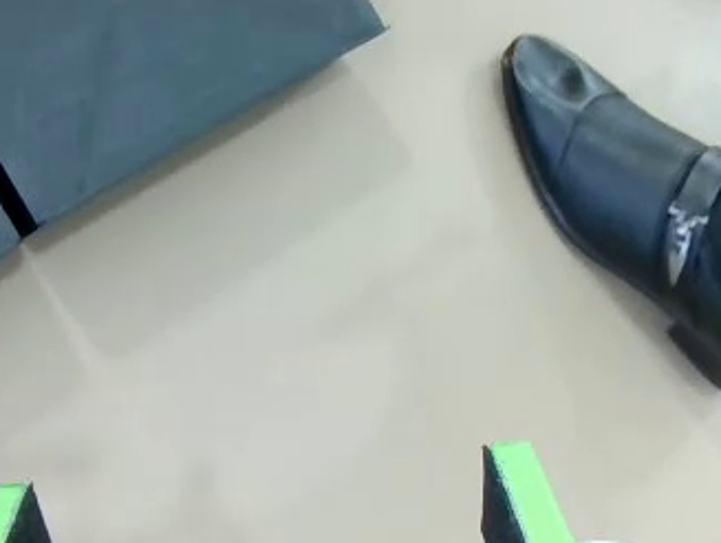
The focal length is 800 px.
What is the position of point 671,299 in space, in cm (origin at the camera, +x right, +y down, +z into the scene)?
(18.8, 1.7, 46.0)

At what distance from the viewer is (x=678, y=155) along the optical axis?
45.7cm

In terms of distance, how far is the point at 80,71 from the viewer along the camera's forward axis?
34.7 cm

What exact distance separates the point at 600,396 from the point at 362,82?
0.241 m

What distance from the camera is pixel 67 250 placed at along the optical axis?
396mm

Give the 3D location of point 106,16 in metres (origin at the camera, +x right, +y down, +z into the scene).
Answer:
(-0.118, -0.121, 0.353)

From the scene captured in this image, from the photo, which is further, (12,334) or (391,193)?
(391,193)

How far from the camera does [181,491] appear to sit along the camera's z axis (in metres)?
0.385

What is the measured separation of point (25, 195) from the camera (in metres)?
0.332

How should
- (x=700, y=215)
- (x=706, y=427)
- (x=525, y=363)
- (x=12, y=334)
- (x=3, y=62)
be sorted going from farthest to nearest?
1. (x=706, y=427)
2. (x=525, y=363)
3. (x=700, y=215)
4. (x=12, y=334)
5. (x=3, y=62)

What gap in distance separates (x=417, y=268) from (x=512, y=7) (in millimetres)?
211

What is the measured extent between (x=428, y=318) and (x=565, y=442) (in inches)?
4.46

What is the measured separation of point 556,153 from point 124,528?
324mm

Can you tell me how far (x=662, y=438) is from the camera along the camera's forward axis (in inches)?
19.18

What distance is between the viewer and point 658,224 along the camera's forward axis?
0.448m

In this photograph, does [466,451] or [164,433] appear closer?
[164,433]

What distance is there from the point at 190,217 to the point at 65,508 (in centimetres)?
16.7

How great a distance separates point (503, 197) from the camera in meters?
0.491

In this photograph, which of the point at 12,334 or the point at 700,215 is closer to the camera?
the point at 12,334

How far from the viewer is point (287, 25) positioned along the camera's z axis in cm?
39.6

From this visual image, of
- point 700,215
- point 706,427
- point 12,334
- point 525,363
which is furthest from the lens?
point 706,427

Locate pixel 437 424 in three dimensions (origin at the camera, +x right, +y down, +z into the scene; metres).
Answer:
(0.044, 0.085, 0.439)

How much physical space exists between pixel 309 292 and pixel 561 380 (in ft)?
0.534
